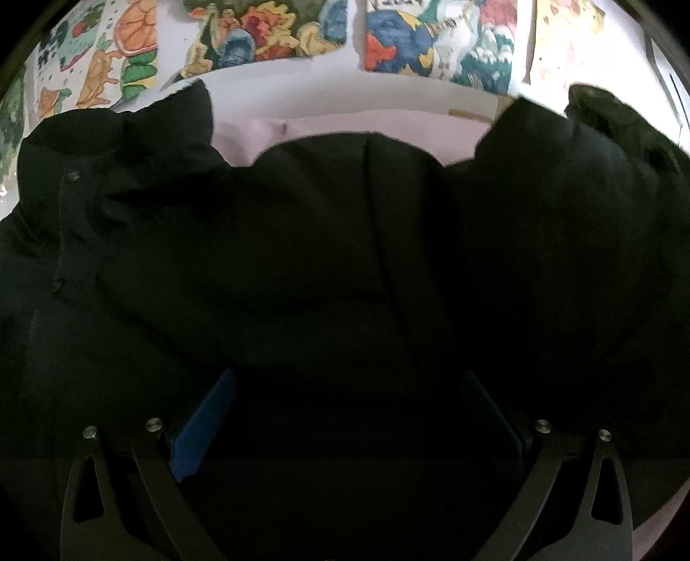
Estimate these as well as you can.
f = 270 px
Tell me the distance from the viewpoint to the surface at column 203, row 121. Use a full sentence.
From where the picture was taken, the surface at column 203, row 121 is about 13.3 centimetres away.
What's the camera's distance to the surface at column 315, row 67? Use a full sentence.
In this image, the depth of the surface at column 315, row 67 is roughly 25.8 centimetres.
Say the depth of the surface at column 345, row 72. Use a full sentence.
The distance from the camera to the surface at column 345, row 72 is 26.9 centimetres.
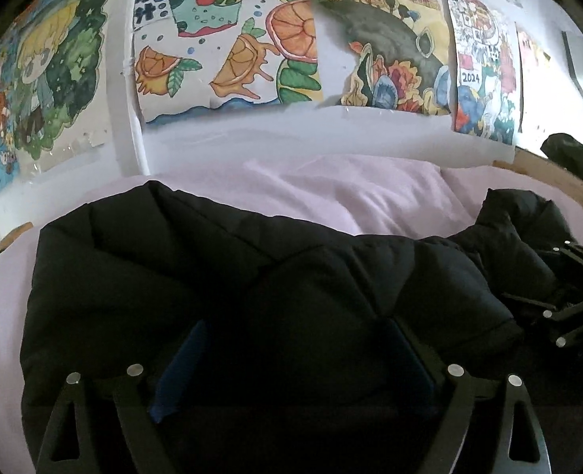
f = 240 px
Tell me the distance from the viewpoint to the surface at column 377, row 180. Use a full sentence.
From where the picture was taken, the surface at column 377, row 180 is about 26.7 centimetres away.
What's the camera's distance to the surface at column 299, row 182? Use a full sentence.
In this image, the depth of the surface at column 299, row 182 is roughly 23.9 centimetres.
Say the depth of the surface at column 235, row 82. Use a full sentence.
The distance from the camera to the surface at column 235, row 82 is 27.8 centimetres.
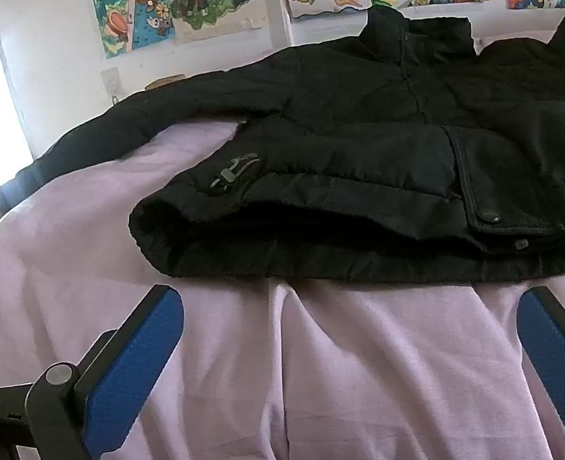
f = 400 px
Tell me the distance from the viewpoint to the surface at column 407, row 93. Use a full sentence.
From where the picture was taken, the surface at column 407, row 93 is about 53.3 centimetres away.
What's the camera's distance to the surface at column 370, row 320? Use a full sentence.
In this image, the depth of the surface at column 370, row 320 is roughly 20.3 centimetres.
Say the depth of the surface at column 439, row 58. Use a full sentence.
The distance from the camera to the surface at column 439, row 58 is 65.4 centimetres.
